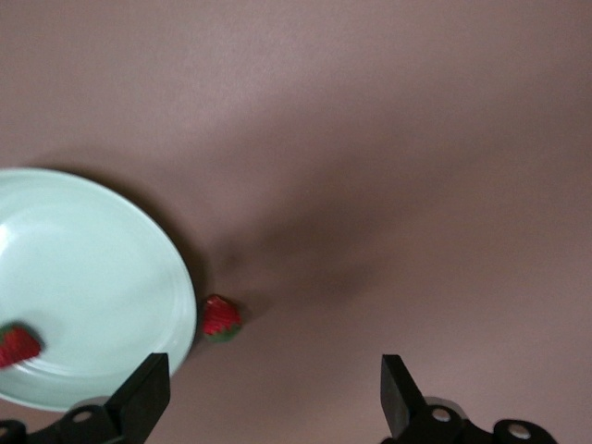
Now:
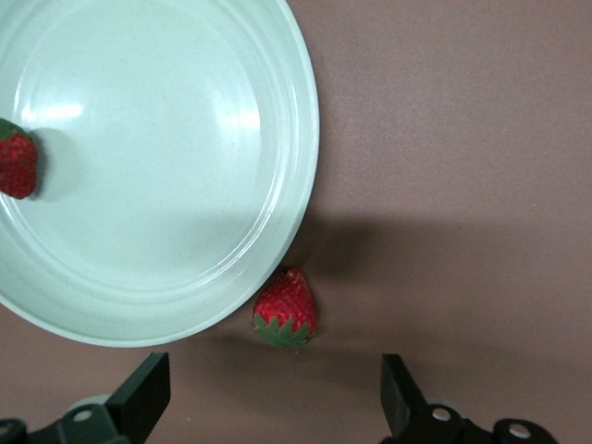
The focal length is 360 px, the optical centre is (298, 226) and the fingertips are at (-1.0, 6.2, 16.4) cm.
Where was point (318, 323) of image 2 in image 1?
[242, 315]
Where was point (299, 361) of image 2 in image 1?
[247, 337]
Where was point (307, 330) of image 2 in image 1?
[235, 324]
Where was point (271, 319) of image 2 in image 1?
[213, 332]
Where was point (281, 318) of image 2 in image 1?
[218, 329]
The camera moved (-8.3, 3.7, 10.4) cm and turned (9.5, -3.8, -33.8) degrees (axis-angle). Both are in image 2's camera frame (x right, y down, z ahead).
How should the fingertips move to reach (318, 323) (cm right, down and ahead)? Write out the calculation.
Match in image 1: (242, 315)
Lens distortion: small
Corrected for the turn = (242, 315) rotated by (-9.5, 3.8, 33.8) degrees = (204, 334)
Parallax in x = 204 - 318 = -114 px
Pixels from centre = 204 - 298 = -94 px
Depth = (focal length * move right - pixels from centre * move ahead) / parallax = (360 * (-8.3) - (-94) * 10.4) / (-114) = (-2988 - (-977.6)) / (-114) = -2010.4 / (-114) = 17.6 cm
Right of the camera = (x - centre x) * depth / focal length = (318 - 298) * 17.6 / 360 = 1.0 cm
Down from the camera = (y - centre y) * depth / focal length = (323 - 226) * 17.6 / 360 = 4.7 cm
From the fingertips = (right, down, depth) - fingertips = (1.0, 4.7, 17.6) - (-1.0, 6.2, 16.4) = (2.0, -1.5, 1.2) cm
Between the fingers? maybe
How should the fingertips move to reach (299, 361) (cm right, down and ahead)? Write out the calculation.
Match in image 1: (247, 337)
Lens distortion: small
Corrected for the turn = (247, 337) rotated by (-9.5, 3.8, 33.8) degrees = (195, 357)
Parallax in x = 195 - 299 = -104 px
Pixels from centre = 195 - 298 = -103 px
Depth = (focal length * move right - pixels from centre * move ahead) / parallax = (360 * (-8.3) - (-103) * 10.4) / (-104) = (-2988 - (-1071.2)) / (-104) = -1916.8 / (-104) = 18.4 cm
Right of the camera = (x - centre x) * depth / focal length = (299 - 298) * 18.4 / 360 = 0.1 cm
Down from the camera = (y - centre y) * depth / focal length = (361 - 226) * 18.4 / 360 = 6.9 cm
From the fingertips = (right, down, depth) - fingertips = (0.1, 6.9, 18.4) - (-1.0, 6.2, 16.4) = (1.1, 0.7, 2.0) cm
Between the fingers? no
